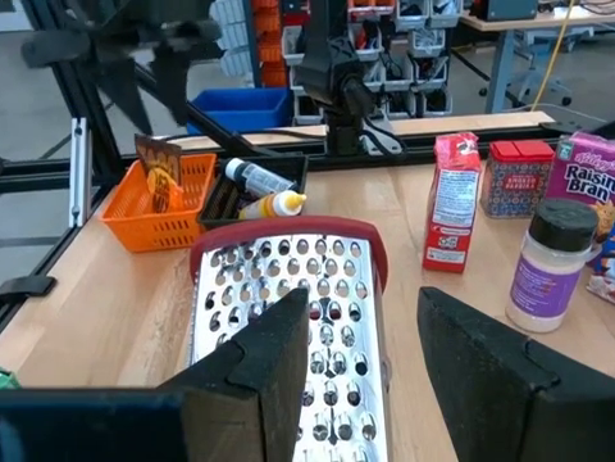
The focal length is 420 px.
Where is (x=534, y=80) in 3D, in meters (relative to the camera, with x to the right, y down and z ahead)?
(1.808, -1.197, 3.204)

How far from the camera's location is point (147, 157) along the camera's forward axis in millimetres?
482

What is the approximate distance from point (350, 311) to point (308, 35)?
0.408 metres

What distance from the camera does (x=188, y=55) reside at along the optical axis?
16.14 inches

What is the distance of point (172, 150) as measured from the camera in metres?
0.459

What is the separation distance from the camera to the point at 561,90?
314.0 cm

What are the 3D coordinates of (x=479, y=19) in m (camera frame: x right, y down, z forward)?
(0.853, -1.043, 2.004)

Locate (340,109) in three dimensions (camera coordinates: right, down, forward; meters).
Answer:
(0.046, -0.169, 0.576)

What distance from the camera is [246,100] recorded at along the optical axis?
243.4cm

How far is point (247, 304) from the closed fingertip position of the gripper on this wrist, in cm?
16.9

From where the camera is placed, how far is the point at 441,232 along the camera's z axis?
401 mm

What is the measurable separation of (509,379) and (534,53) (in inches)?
152.78

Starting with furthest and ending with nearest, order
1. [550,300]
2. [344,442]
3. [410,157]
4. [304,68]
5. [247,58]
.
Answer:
[247,58] > [410,157] > [304,68] > [550,300] > [344,442]

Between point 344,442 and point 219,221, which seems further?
point 219,221

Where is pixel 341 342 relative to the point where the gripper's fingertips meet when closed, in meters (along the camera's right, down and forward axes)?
(0.006, 0.048, 0.142)

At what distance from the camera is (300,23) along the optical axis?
2.202 meters

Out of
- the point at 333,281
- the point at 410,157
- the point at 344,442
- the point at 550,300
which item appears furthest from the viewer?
the point at 410,157

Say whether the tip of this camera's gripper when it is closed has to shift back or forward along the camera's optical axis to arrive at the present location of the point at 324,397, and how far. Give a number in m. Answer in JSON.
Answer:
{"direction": "forward", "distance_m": 0.116}

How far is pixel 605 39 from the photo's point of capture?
4.336 metres

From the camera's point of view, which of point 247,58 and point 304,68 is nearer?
point 304,68

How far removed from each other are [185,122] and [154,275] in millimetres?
173

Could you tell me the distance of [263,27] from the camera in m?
2.521

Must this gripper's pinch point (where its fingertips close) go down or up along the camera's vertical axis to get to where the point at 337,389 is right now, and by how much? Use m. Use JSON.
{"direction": "down", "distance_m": 0.069}

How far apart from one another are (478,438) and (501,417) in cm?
1.0

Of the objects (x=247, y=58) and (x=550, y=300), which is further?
(x=247, y=58)

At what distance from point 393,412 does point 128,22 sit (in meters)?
0.390

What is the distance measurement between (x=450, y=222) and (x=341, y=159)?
266mm
